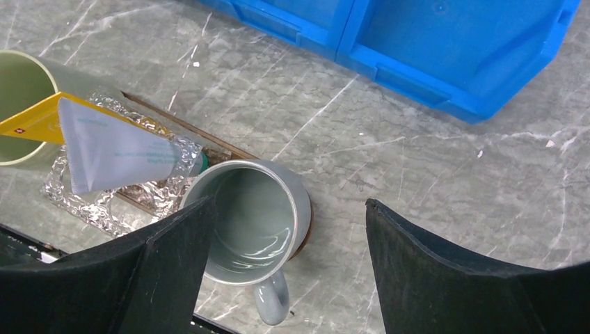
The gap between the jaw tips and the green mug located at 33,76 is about 0.277 metres.
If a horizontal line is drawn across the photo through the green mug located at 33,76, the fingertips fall below it.
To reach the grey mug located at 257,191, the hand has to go left.
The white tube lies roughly 0.108 metres from the fingertips.
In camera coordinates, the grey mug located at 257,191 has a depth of 0.298 metres.
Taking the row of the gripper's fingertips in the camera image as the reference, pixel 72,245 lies below it.
